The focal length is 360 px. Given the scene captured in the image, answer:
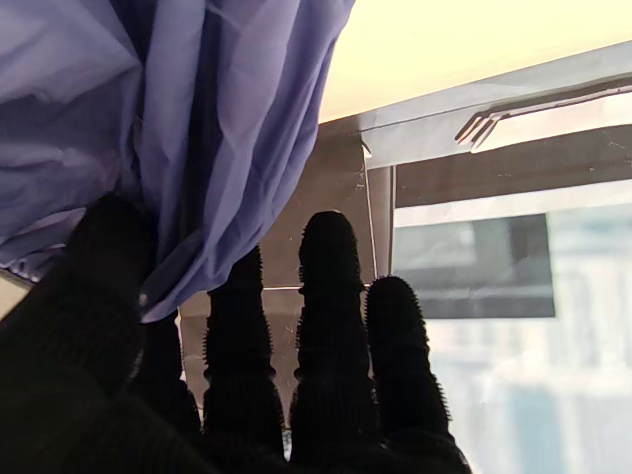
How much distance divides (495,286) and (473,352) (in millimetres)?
80

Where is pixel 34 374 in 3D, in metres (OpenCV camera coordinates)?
(-0.043, 0.021, 0.049)

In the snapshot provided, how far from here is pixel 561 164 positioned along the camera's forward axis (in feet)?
1.388

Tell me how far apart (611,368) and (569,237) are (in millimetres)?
138

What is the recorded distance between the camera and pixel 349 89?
0.415 meters

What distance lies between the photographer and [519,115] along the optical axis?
43.6cm

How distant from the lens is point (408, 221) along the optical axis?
18.38 inches

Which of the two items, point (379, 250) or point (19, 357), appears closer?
point (19, 357)

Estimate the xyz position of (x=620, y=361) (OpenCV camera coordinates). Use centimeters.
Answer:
(30.5, 12.6, 39.5)

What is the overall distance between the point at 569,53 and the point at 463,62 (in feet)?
0.353

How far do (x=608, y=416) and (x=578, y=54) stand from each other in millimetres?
373

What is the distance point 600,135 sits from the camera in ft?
1.361

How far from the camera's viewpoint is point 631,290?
0.398 metres

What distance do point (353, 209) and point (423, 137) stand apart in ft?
0.398

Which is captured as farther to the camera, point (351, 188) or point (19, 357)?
point (351, 188)

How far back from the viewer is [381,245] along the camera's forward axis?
47.6 cm

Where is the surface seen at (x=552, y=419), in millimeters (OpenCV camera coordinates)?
(249, 194, 408)

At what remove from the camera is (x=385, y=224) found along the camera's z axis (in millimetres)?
475

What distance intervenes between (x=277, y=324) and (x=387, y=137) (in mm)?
303

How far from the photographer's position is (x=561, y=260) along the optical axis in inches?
16.37
